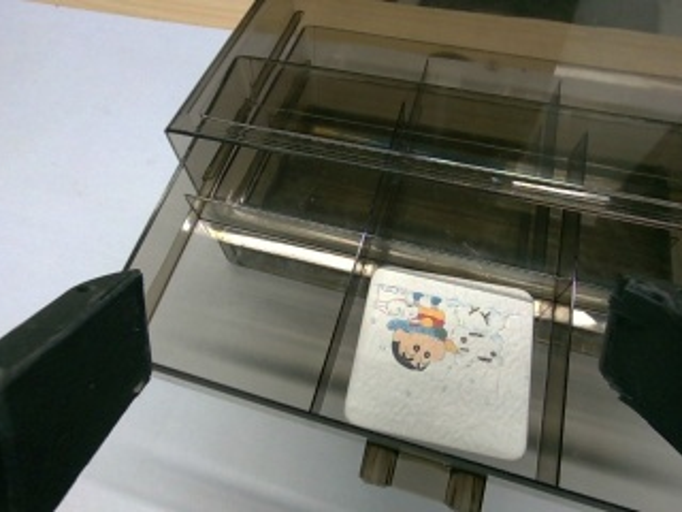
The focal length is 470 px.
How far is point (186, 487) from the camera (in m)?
0.207
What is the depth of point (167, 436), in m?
0.218
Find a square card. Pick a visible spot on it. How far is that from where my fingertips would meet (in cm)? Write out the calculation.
Where the fingertips would meet: pixel (368, 282), depth ≈ 11.2 cm
Square card: pixel (440, 370), depth ≈ 15.2 cm
Forward = object depth − fingertip depth = 15.2 − 11.2 = 4.0 cm
Right of the fingertips ≈ 2.7 cm
Down from the fingertips ≈ 3.1 cm
Distance = √(forward² + right² + down²) = √(4.0² + 2.7² + 3.1²) = 5.7 cm
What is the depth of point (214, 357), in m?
0.237
